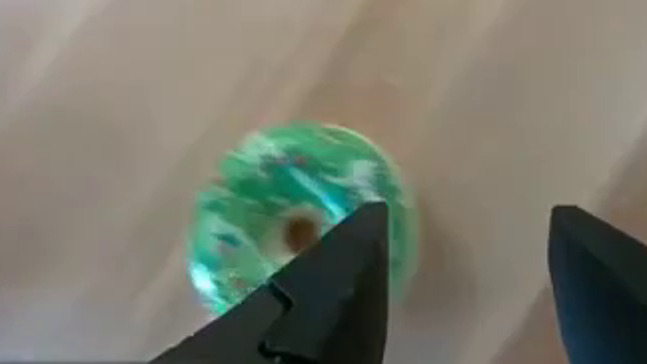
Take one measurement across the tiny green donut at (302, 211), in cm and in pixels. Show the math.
Real size ≈ 4.9 cm
Opposite edges: (189, 225), (409, 201)
Size in pixels = sqrt((409 - 189)^2 + (225 - 201)^2) = 221 px
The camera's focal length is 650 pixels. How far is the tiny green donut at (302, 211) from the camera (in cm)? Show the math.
Depth = focal length * real size / size in pixels = 650 * 4.9 / 221 = 14.4 cm
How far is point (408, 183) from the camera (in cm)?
15.8
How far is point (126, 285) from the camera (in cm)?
15.8
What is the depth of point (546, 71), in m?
0.161
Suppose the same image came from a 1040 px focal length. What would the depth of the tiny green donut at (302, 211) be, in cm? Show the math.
Depth = focal length * real size / size in pixels = 1040 * 4.9 / 221 = 23.1 cm
